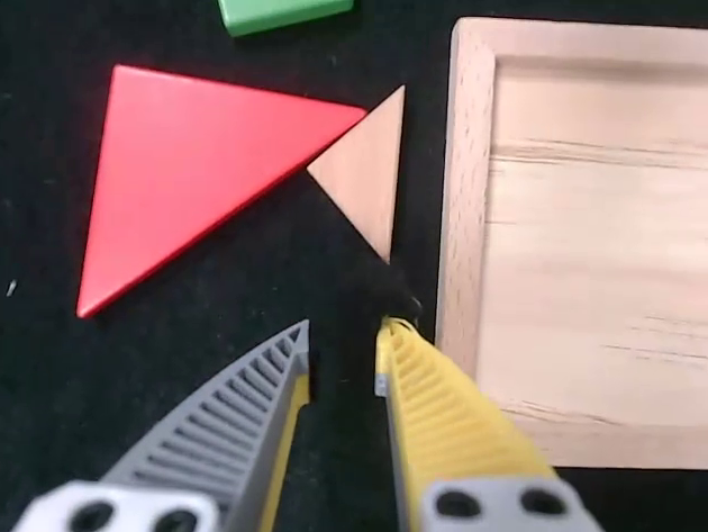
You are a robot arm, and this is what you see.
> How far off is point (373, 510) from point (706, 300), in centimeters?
~11.2 centimeters
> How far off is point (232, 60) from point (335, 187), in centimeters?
~4.6 centimeters
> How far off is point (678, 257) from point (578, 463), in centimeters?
~6.5 centimeters
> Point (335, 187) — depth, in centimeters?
It's roughly 13.5 centimeters from the lens.
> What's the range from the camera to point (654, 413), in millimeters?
Somewhere near 148 millimeters.
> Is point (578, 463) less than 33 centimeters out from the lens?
yes
